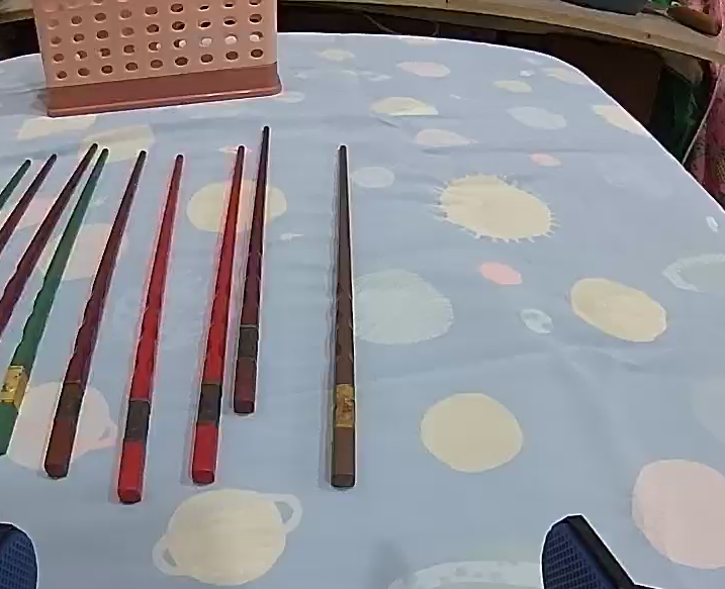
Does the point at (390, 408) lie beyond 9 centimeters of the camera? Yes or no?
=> Yes.
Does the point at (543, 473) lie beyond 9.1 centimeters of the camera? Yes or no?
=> Yes.
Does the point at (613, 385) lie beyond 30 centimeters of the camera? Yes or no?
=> No.
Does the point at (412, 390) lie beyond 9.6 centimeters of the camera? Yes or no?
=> Yes.
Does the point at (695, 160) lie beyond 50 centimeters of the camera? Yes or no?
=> Yes.
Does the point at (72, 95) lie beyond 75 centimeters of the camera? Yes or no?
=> No.
